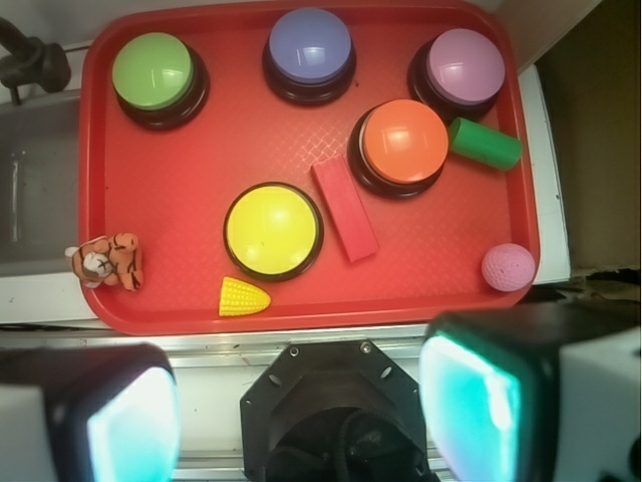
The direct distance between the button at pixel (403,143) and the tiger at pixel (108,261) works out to 25.5 cm.
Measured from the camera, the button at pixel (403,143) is 26.2 cm away.
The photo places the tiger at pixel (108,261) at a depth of 26.1 cm.
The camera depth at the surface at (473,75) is 26.5 cm.
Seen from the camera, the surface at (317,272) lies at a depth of 28.8 cm.
